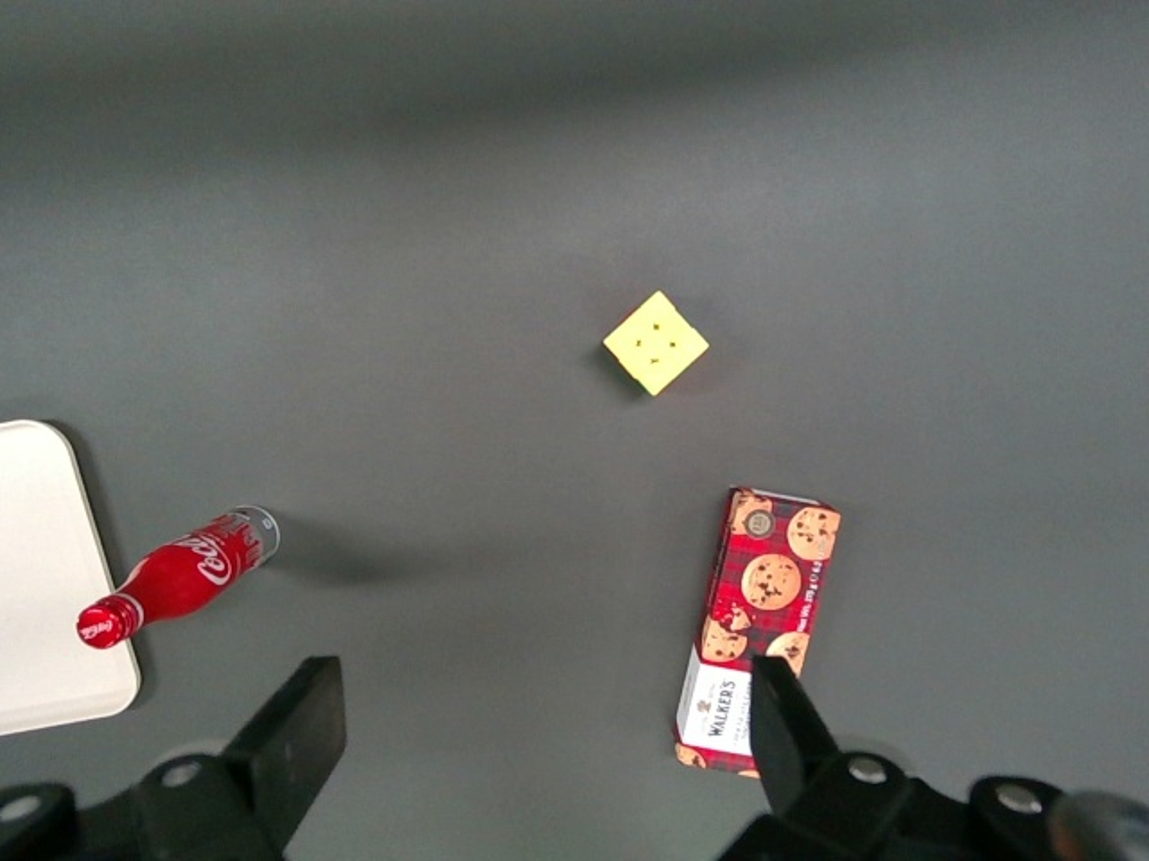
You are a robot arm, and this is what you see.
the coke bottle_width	5 centimeters
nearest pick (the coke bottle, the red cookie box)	the coke bottle
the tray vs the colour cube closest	the colour cube
